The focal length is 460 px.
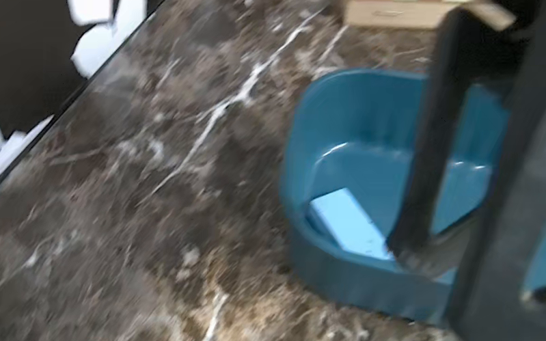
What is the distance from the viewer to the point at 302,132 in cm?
32.4

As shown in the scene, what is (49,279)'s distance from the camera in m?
0.29

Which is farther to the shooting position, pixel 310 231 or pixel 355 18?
pixel 355 18

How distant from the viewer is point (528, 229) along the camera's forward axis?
9.2 centimetres

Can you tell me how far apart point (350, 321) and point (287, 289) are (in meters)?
0.04

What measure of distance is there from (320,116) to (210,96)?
0.407ft

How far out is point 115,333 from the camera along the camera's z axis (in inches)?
10.70

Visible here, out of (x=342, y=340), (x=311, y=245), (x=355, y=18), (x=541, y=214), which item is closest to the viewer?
(x=541, y=214)

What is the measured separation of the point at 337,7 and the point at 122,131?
0.29m

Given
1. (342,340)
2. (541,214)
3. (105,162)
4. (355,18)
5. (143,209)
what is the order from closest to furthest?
(541,214) < (342,340) < (143,209) < (105,162) < (355,18)

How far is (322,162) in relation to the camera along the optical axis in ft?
1.22

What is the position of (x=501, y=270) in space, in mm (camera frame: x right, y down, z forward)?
(45, 19, 95)

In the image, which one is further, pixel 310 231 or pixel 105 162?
pixel 105 162

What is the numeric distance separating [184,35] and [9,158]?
0.704 ft

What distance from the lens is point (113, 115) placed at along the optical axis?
406mm

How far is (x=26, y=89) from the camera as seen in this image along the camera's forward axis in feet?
1.28

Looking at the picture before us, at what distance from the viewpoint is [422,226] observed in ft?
0.48

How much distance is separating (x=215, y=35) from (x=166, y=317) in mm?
310

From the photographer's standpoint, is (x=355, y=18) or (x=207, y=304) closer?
(x=207, y=304)

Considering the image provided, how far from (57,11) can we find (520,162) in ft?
1.38

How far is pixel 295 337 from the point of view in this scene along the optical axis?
27.9 cm

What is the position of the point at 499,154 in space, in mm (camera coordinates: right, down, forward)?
(44, -3, 96)

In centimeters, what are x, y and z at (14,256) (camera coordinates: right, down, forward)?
(-18.2, 5.6, 30.2)
